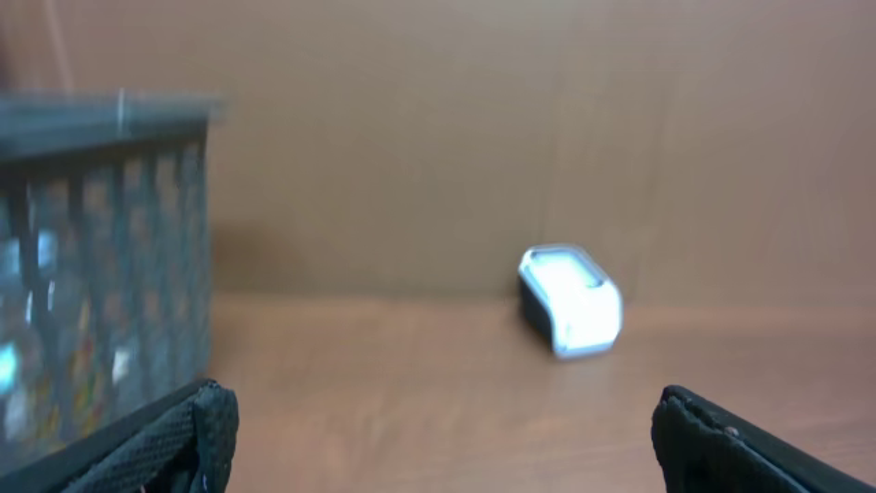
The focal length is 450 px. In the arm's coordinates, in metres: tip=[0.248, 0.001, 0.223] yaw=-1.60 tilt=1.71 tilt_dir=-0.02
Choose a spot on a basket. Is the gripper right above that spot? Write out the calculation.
Basket: at (96, 275)
Where the gripper would land: below the image
Offset right in the image ≈ -0.198 m
Offset up in the image ≈ 0.158 m
Image right, in the arm's axes = (cos(yaw), sin(yaw)) = (cos(-1.60), sin(-1.60)) = (-0.029, -1.000)
Image up, in the arm's axes = (-sin(yaw), cos(yaw)) = (1.000, -0.029)
Move = offset right × image right + offset up × image up = -0.198 × (-0.029, -1.000) + 0.158 × (1.000, -0.029) = (0.164, 0.193) m
New position = tip + move = (0.248, 0.001) + (0.164, 0.193) = (0.412, 0.194) m
Length of the move = √(0.164² + 0.193²) = 0.253 m
Lined up (within 0.02 m)? 0.253 ≥ 0.02, so no
